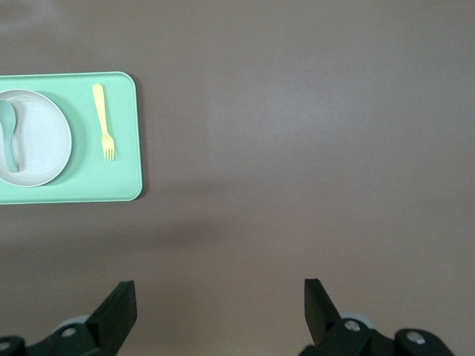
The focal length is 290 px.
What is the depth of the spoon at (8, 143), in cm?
59.3
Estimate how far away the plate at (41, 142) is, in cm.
60.2
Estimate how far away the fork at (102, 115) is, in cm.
59.5
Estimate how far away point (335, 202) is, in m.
0.612
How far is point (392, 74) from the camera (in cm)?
57.8
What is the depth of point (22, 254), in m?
0.636
